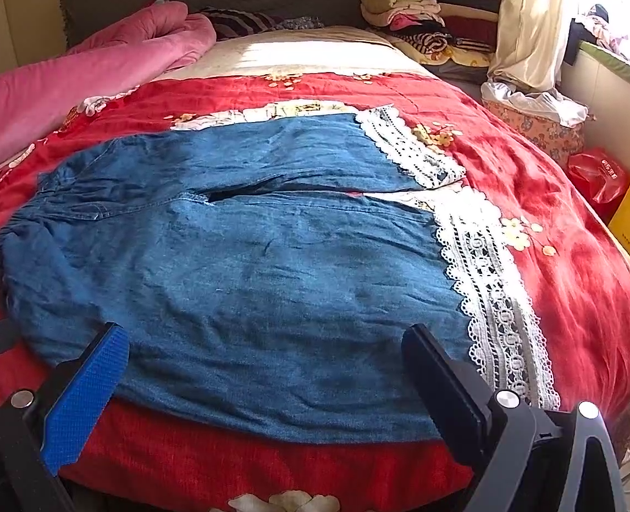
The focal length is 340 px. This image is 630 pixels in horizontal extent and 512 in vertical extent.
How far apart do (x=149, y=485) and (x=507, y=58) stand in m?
1.925

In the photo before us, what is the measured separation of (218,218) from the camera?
0.284m

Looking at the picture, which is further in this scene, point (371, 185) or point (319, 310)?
point (371, 185)

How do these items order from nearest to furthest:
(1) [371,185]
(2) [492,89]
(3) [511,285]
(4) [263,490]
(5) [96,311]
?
(4) [263,490] < (5) [96,311] < (3) [511,285] < (1) [371,185] < (2) [492,89]

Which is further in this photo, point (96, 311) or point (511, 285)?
point (511, 285)

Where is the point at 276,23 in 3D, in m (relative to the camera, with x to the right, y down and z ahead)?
(-0.167, -1.273, 1.531)

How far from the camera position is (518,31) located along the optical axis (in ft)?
3.912

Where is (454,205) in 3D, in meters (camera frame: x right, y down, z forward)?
(0.145, -0.049, 0.323)

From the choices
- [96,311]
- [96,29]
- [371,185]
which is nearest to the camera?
[96,311]

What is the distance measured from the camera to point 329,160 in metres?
0.376

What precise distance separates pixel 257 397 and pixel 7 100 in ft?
2.618

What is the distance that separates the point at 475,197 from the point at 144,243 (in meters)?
0.334

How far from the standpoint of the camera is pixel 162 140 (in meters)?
0.398

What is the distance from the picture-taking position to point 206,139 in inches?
15.98

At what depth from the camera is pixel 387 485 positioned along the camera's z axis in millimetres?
179

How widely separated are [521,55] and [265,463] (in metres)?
1.853

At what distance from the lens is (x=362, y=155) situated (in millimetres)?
396

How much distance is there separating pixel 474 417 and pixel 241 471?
16.5 centimetres

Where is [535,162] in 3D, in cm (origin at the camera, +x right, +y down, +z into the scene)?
(31.0, -11.9, 38.1)

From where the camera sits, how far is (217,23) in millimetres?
1399

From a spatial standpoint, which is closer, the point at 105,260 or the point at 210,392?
the point at 210,392

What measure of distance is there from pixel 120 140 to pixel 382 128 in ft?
1.213

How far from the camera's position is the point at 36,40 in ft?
5.164
